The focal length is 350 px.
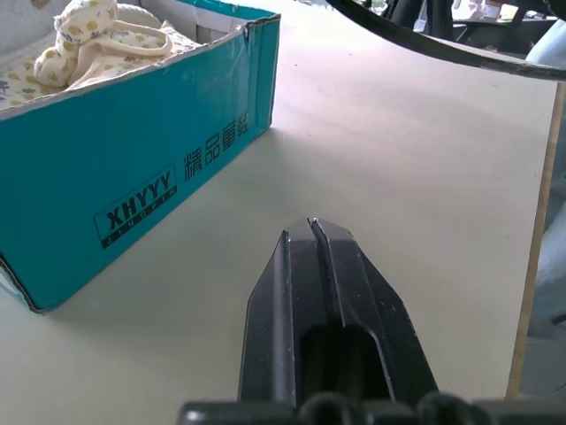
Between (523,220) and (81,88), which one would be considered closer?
(81,88)

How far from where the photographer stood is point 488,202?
9.69 inches

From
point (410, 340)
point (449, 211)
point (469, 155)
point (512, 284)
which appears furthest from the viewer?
point (469, 155)

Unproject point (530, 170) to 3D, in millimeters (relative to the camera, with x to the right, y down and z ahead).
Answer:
(203, -36, 284)

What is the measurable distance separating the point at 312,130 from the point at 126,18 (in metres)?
0.160

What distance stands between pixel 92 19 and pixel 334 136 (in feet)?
0.614

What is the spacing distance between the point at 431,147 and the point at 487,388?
0.203 m

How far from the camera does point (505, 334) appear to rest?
6.55 inches

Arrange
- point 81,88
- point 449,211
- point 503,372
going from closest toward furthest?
point 81,88, point 503,372, point 449,211

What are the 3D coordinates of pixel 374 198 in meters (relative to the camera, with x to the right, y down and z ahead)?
(0.061, -0.010, 0.234)

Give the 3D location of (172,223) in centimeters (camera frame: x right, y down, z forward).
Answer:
(-6.4, 0.6, 20.1)

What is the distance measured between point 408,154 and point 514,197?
8.2 cm

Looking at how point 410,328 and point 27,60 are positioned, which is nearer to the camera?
point 410,328

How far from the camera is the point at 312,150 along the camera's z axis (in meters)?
0.276

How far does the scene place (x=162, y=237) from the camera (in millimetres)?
192

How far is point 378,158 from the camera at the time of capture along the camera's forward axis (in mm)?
274

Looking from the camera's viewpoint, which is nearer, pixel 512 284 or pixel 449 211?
pixel 512 284

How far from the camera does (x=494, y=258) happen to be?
20.4 centimetres

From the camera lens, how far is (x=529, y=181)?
0.272m

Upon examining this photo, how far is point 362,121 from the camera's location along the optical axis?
0.319m

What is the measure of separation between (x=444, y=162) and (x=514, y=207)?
61mm

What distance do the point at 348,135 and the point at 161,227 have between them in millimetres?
176

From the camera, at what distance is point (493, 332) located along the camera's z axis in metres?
0.167
